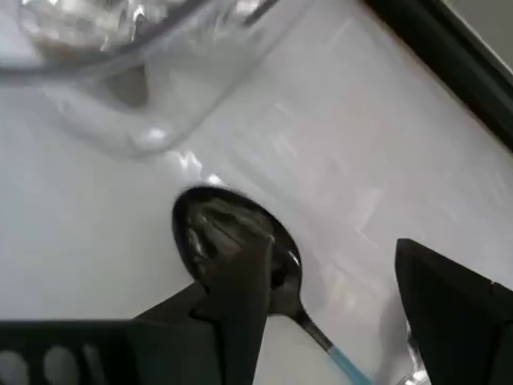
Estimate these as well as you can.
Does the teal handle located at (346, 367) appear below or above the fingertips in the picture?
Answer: The teal handle located at (346, 367) appears below the fingertips in the picture.
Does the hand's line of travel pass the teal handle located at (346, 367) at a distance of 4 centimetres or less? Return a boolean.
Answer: False
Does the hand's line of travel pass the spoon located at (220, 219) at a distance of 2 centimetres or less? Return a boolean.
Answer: False
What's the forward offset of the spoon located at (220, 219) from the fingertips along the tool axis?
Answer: The spoon located at (220, 219): 4.3 centimetres.
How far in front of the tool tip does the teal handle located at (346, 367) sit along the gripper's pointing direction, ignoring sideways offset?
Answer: Looks like 3.0 centimetres.
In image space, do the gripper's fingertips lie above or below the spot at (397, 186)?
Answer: The gripper's fingertips appear below the spot at (397, 186) in the picture.
